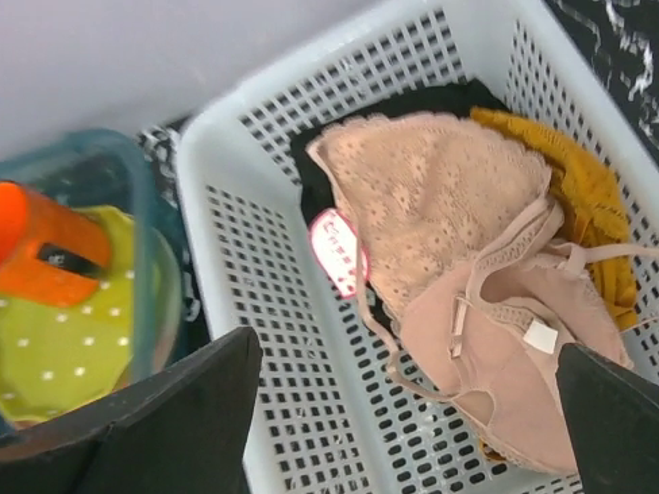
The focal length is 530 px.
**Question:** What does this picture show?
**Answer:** A gripper is held over a white perforated basket containing beige, mustard and black fabric items, with a clear container holding orange and yellow-green things to the left.

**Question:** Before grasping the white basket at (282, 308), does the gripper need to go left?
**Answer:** Yes.

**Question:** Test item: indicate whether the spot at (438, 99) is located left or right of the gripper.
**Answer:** Right.

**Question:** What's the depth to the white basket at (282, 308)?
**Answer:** Approx. 0.370 metres.

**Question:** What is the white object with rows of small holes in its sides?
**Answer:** A plastic basket

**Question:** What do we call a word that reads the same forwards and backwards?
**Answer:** It is called a palindrome.

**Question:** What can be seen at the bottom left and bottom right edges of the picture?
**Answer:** Dark gripper fingers

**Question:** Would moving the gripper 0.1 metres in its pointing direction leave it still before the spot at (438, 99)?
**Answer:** Yes.

